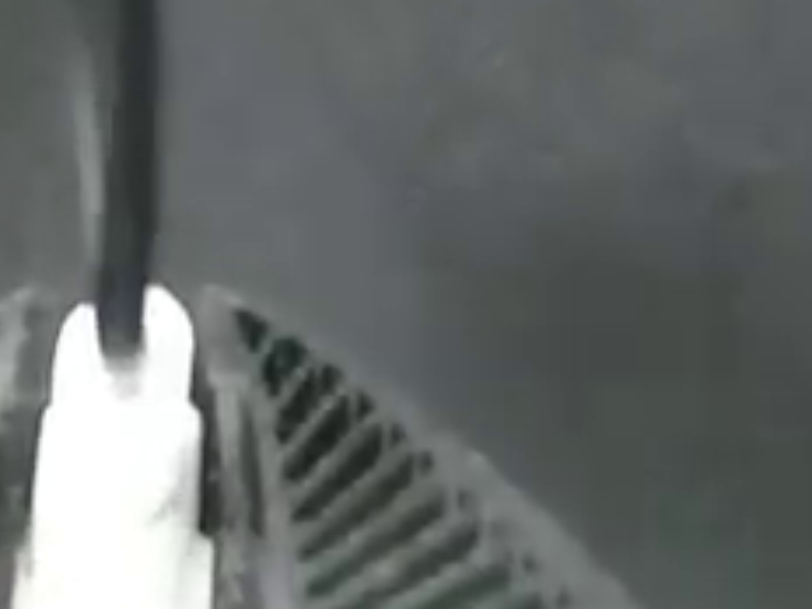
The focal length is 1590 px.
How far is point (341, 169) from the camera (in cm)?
18.7
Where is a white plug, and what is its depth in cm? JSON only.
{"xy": [106, 526], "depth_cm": 12.1}
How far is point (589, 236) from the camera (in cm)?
18.6
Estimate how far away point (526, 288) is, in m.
0.187
